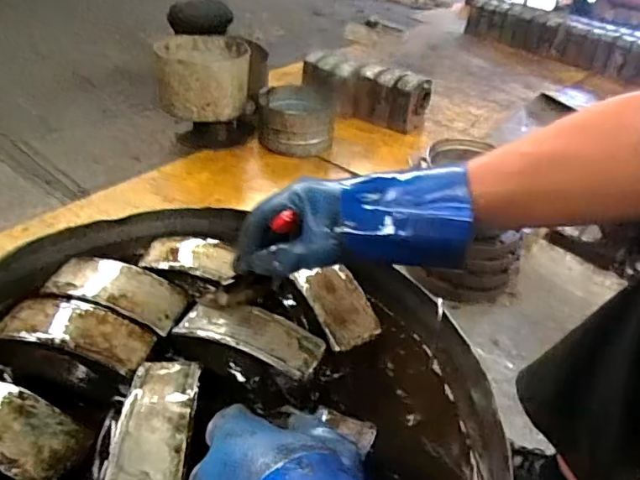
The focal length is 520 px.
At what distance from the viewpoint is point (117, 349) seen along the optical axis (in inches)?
20.44

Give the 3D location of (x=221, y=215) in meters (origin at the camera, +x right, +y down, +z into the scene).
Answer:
(-0.134, -0.034, 0.704)

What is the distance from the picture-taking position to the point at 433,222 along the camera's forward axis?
16.20 inches

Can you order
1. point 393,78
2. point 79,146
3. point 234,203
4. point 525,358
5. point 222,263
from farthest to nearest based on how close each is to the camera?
point 393,78 → point 79,146 → point 234,203 → point 525,358 → point 222,263

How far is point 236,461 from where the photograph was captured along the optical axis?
248 millimetres

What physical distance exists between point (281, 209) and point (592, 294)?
103.4 cm

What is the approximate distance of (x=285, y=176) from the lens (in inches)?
64.15

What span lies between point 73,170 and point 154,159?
0.249m

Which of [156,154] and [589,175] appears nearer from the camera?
[589,175]

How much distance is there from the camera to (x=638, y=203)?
1.248ft

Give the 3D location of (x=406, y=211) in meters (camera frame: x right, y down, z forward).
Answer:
(0.071, -0.024, 0.423)

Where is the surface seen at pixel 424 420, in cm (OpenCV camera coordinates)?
(11.1, 19.1, 54.8)

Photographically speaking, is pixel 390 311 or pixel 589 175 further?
pixel 390 311

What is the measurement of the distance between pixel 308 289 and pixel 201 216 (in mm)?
210

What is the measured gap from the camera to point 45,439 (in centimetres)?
43.3

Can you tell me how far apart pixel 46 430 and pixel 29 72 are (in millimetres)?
1983

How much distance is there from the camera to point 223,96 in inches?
63.80

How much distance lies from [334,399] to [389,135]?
4.901 ft

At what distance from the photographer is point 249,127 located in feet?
5.943

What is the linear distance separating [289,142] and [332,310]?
123.4cm

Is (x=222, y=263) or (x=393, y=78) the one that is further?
(x=393, y=78)

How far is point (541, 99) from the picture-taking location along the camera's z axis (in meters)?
2.167

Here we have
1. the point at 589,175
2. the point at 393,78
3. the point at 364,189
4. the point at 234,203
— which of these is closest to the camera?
the point at 589,175
